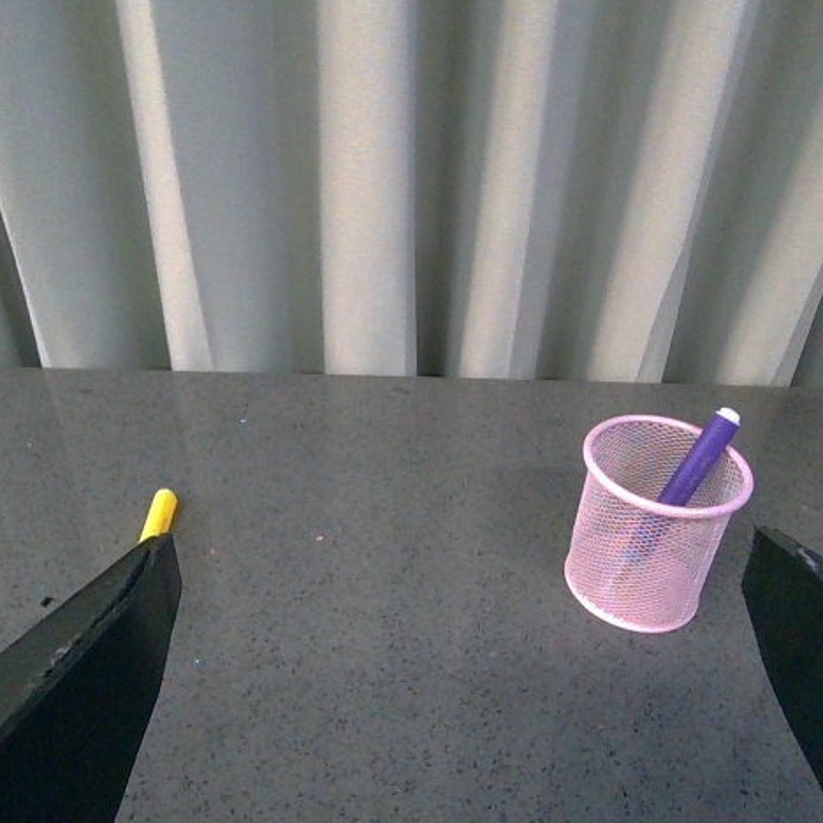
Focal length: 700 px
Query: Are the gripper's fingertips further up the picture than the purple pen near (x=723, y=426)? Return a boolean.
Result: false
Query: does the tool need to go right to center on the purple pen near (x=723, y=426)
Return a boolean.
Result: true
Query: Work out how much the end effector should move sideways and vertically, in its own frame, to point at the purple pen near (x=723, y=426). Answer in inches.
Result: right by 7.0 in, then down by 5.2 in
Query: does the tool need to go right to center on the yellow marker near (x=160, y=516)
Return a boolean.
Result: false
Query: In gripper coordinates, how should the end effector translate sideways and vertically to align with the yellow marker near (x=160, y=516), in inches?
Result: left by 6.3 in, then down by 8.8 in
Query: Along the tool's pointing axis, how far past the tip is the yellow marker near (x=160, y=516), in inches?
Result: 11.5 in
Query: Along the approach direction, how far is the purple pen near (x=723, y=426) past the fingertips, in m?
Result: 0.253 m
